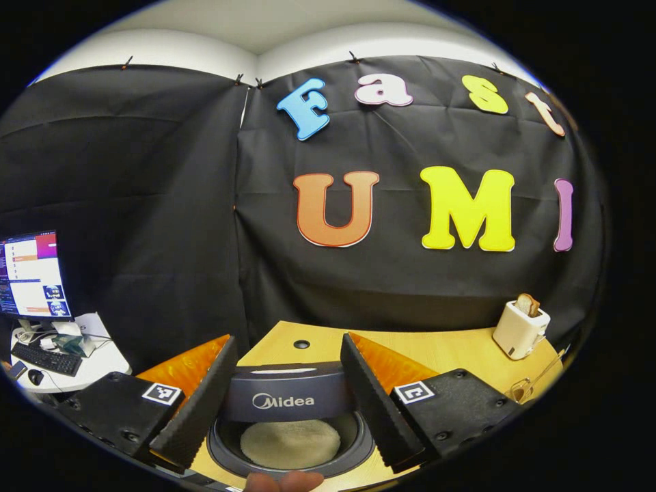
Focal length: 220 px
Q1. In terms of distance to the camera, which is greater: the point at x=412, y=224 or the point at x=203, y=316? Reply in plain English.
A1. My answer is the point at x=203, y=316.

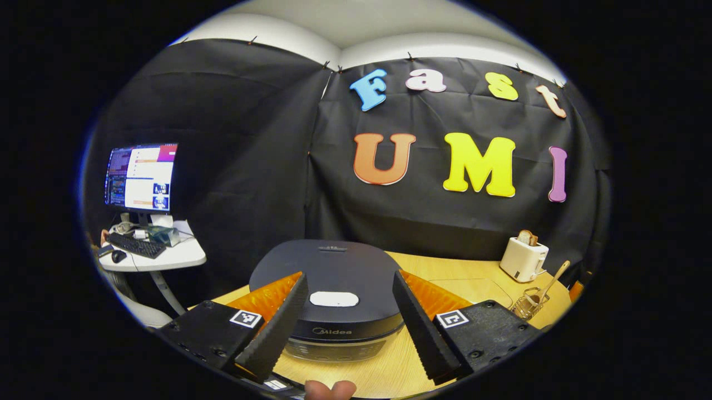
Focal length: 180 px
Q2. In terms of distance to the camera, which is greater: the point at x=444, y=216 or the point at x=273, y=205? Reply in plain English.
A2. My answer is the point at x=273, y=205.

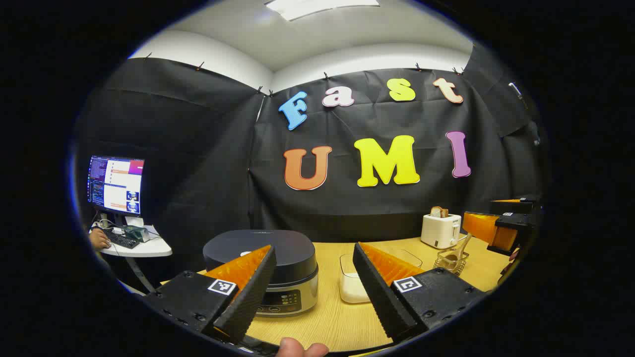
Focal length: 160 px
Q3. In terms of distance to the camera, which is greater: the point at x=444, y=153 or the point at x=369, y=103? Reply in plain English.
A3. My answer is the point at x=369, y=103.

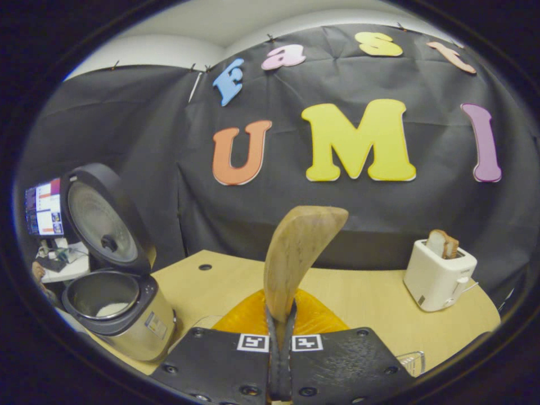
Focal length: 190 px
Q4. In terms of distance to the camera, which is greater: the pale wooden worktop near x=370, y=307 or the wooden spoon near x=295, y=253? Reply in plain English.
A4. My answer is the pale wooden worktop.

